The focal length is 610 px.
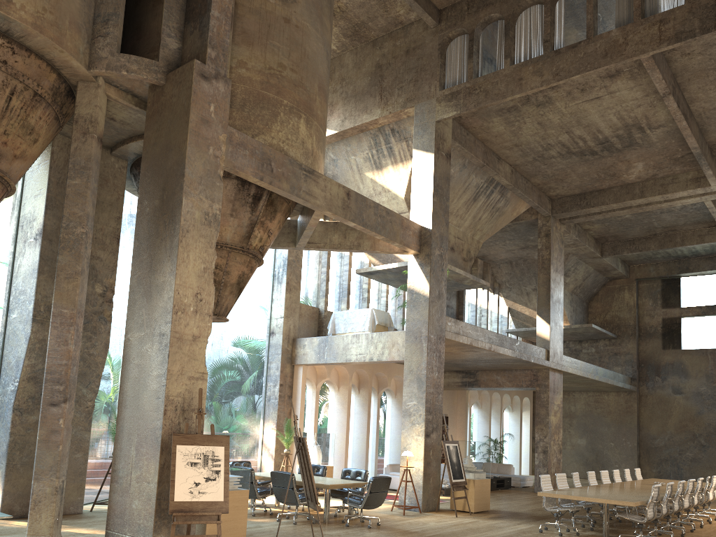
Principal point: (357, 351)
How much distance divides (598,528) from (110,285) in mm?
10236

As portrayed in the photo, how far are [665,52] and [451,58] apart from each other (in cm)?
461

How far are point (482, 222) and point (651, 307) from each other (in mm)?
11703

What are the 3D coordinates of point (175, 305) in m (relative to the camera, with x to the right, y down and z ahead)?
(-2.31, -0.59, 7.80)

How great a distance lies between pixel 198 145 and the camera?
26.8 ft

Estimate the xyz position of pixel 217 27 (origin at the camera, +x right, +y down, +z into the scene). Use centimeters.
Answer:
(-195, -448, 849)

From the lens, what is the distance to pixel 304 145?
11.2m

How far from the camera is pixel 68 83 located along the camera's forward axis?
8693 millimetres

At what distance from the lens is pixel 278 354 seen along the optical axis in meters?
16.4

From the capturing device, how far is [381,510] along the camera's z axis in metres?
13.1

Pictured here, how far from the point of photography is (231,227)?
11131mm

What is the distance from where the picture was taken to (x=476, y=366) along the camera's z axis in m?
19.7

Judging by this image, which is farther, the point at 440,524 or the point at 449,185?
the point at 449,185

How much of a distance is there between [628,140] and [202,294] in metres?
12.7

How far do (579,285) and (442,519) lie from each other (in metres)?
17.2

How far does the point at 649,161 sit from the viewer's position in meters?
16.8

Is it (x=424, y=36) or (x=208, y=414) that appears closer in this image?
(x=424, y=36)

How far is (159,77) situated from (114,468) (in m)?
5.38

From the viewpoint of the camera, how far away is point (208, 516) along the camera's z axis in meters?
7.25

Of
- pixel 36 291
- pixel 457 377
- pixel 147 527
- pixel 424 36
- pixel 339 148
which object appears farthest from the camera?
pixel 457 377

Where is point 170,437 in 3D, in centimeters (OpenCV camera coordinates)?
(-233, 107, 767)

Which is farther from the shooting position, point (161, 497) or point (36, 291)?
point (36, 291)

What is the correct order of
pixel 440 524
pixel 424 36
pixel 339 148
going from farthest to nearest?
pixel 339 148
pixel 424 36
pixel 440 524
